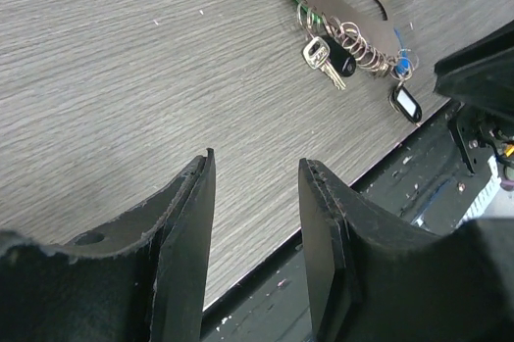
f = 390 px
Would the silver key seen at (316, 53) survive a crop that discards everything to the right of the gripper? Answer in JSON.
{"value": "no"}
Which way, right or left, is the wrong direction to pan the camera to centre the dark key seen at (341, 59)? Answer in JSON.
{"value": "left"}
